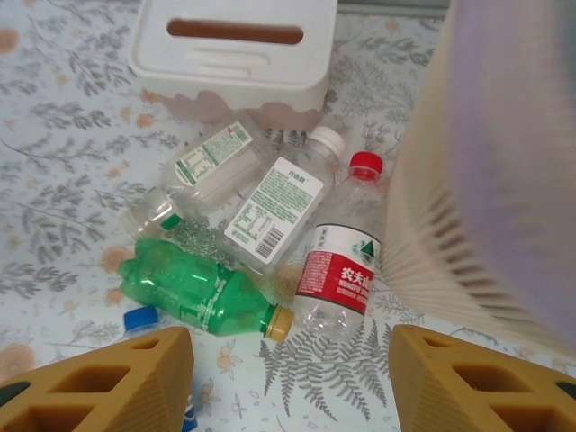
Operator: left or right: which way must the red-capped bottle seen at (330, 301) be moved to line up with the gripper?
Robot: left
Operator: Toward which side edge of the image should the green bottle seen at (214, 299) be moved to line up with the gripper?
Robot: right
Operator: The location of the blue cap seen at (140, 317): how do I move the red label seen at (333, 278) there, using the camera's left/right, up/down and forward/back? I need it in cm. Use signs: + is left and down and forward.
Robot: [17.1, 4.2, 3.5]
